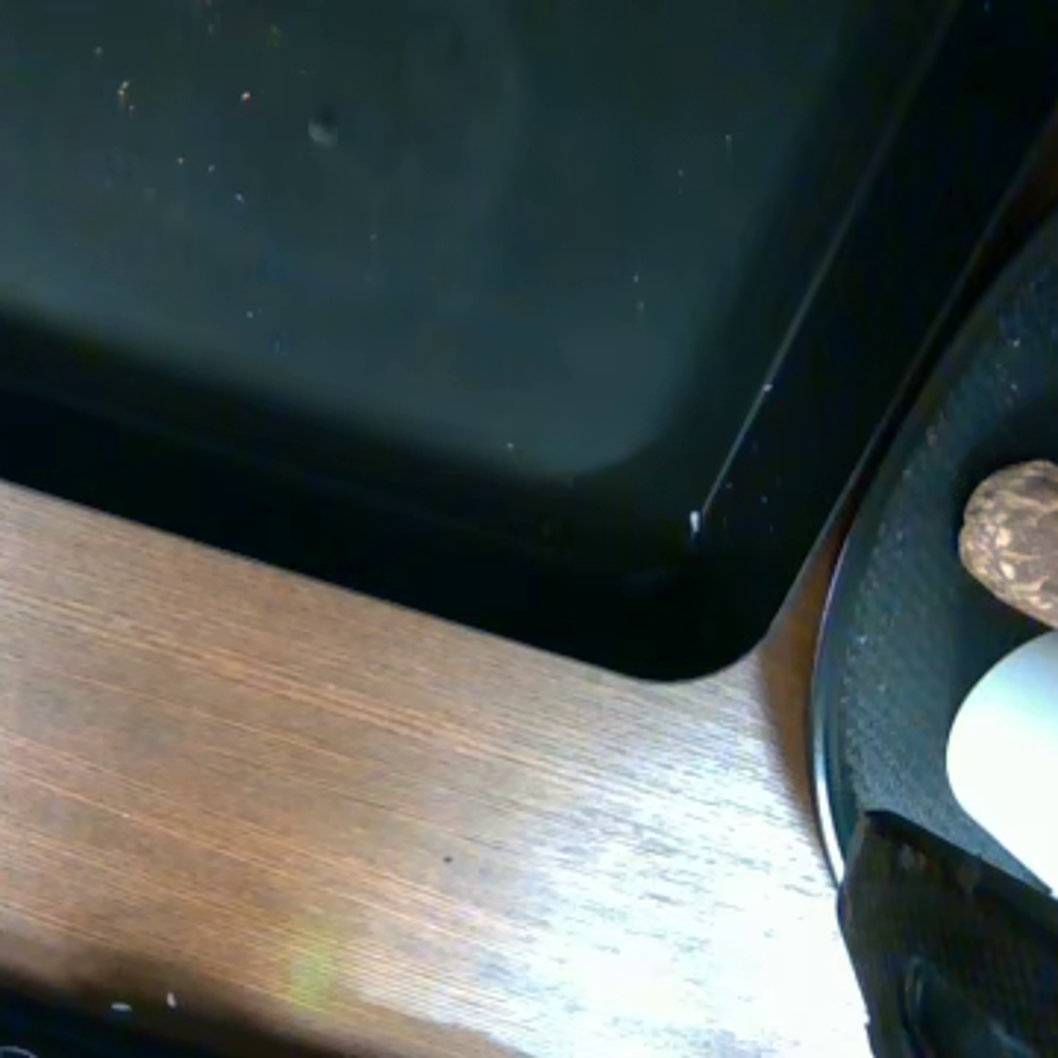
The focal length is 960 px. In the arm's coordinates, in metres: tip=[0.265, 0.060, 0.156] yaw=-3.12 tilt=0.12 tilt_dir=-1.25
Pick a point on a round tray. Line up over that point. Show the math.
Round tray: pixel (1041, 392)
Spot straight below the gripper: (406, 449)
Error right in the image ≈ 0.159 m
Error up in the image ≈ 0.019 m
Image right, in the arm's axes = (cos(yaw), sin(yaw)) = (cos(-3.12), sin(-3.12)) = (-1.000, -0.022)
Image up, in the arm's axes = (-sin(yaw), cos(yaw)) = (0.022, -1.000)
Move = error right × image right + error up × image up = 0.159 × (-1.000, -0.022) + 0.019 × (0.022, -1.000) = (-0.159, -0.022) m
Target = tip + move = (0.265, 0.060) + (-0.159, -0.022) = (0.106, 0.038) m
Distance to move = √((-0.159)² + (-0.022)²) = 0.161 m
Already lined up (within 0.02 m)? 0.161 ≥ 0.02, so no
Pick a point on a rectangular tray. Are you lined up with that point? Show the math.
Rectangular tray: pixel (433, 292)
Spot straight below the gripper: (406, 449)
Error right in the image ≈ 0.006 m
Error up in the image ≈ 0.040 m
Image right, in the arm's axes = (cos(yaw), sin(yaw)) = (cos(-3.12), sin(-3.12)) = (-1.000, -0.022)
Image up, in the arm's axes = (-sin(yaw), cos(yaw)) = (0.022, -1.000)
Move = error right × image right + error up × image up = 0.006 × (-1.000, -0.022) + 0.040 × (0.022, -1.000) = (-0.005, -0.040) m
Target = tip + move = (0.265, 0.060) + (-0.005, -0.040) = (0.260, 0.020) m
Distance to move = √((-0.005)² + (-0.040)²) = 0.040 m
Lined up (within 0.02 m)? 0.040 ≥ 0.02, so no
